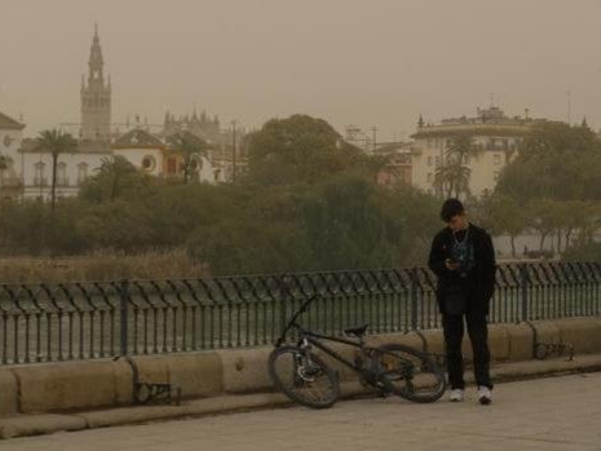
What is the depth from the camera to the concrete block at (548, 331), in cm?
1564.8
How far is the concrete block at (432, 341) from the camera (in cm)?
1457.0
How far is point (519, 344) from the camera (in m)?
15.312
